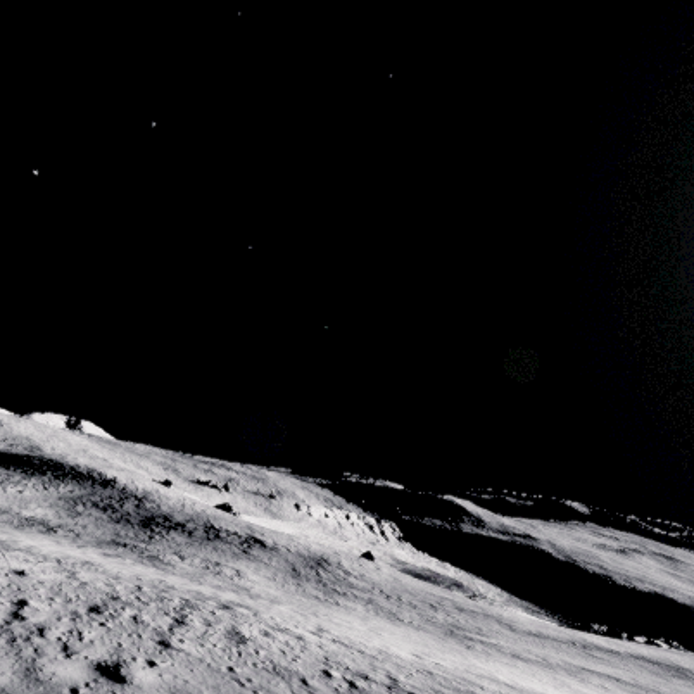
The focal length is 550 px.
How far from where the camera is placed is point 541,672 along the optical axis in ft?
100

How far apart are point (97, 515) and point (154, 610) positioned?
5521cm

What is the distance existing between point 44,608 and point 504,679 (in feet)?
63.5

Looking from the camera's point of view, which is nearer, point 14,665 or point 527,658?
point 14,665

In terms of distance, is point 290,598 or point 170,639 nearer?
point 170,639

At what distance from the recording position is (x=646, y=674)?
129ft

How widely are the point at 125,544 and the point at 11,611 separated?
135 feet

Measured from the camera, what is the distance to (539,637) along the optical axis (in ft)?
152

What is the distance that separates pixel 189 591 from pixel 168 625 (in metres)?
9.67

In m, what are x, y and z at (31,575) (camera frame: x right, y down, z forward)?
(-11.52, 8.75, 21.39)

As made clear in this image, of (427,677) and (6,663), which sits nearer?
(6,663)

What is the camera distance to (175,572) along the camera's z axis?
4330 centimetres

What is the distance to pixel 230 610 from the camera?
2430 cm

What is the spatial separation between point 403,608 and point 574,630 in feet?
76.0

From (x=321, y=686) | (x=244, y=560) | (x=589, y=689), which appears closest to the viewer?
(x=321, y=686)

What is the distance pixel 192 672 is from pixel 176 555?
42.3m

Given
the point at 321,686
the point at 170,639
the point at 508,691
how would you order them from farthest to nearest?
the point at 508,691
the point at 170,639
the point at 321,686

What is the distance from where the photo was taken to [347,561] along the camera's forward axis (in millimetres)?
69049

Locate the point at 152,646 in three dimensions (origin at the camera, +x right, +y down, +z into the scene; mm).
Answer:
(-5571, 8942, 16222)

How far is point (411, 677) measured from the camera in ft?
61.7

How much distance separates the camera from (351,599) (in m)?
48.7

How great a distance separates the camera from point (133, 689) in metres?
13.0

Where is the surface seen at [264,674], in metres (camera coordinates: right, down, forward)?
(-2.32, 9.75, 15.77)
